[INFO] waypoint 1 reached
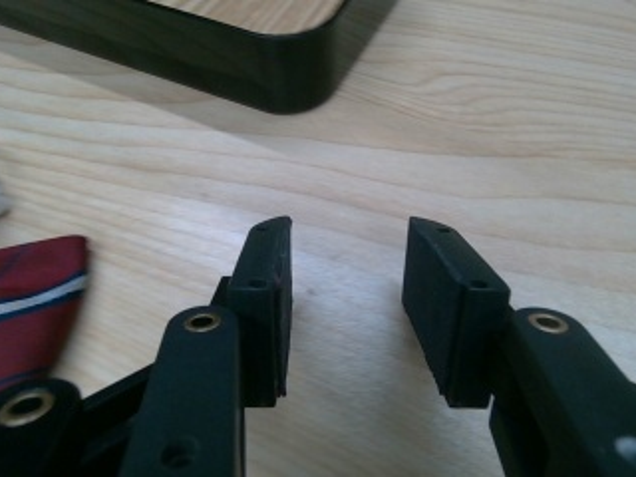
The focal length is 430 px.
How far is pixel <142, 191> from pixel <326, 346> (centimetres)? approx 7.5 centimetres
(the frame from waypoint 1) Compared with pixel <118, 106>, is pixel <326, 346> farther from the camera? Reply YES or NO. NO.
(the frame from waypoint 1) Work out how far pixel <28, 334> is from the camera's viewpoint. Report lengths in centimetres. 10.0 centimetres or so.
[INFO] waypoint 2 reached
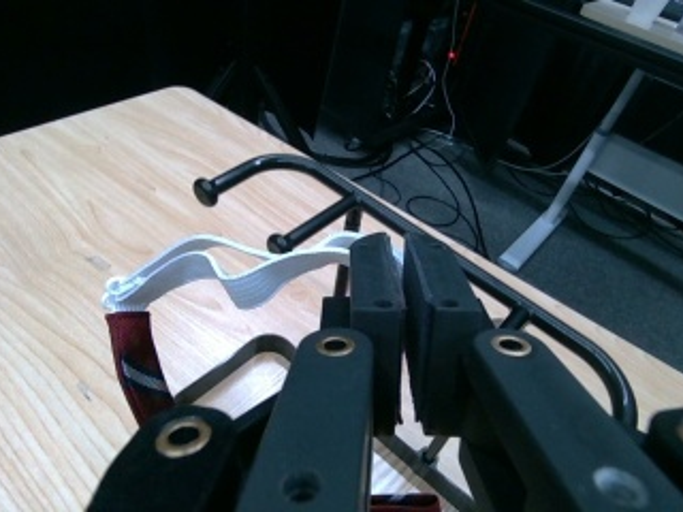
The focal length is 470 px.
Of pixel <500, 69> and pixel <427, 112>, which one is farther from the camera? I think pixel <427, 112>.
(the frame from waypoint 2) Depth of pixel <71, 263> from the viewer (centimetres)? It's roughly 40.6 centimetres from the lens.
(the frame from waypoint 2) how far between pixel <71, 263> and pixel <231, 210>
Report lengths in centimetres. Straight line: 15.3 centimetres.
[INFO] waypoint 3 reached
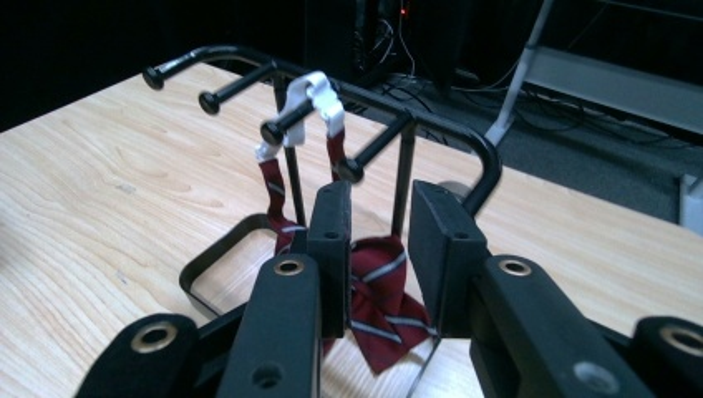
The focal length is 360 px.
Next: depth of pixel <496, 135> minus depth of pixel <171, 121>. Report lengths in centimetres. Pixel <496, 135> sits 102.1 centimetres further back.
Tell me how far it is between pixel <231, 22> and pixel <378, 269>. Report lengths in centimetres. My estimate is 152.7 centimetres.
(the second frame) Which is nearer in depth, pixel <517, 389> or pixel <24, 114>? Pixel <517, 389> is closer.
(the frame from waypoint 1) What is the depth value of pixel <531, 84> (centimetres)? Depth: 15.3 centimetres.
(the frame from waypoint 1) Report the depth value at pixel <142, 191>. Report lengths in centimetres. That's 13.4 centimetres.
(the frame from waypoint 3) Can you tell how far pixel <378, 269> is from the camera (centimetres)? It's about 24.1 centimetres away.
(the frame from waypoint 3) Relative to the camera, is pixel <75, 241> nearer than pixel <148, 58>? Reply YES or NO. YES.
